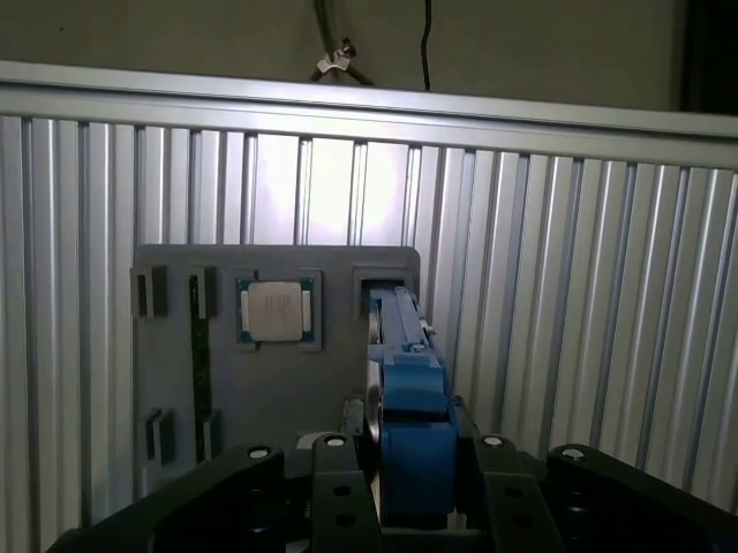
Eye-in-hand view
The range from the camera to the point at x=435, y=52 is 1076 mm.
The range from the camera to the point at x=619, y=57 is 1090 mm.
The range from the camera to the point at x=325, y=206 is 331 mm.
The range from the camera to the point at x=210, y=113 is 322 mm.
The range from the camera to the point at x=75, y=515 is 359 mm.
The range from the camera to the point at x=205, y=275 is 310 mm.
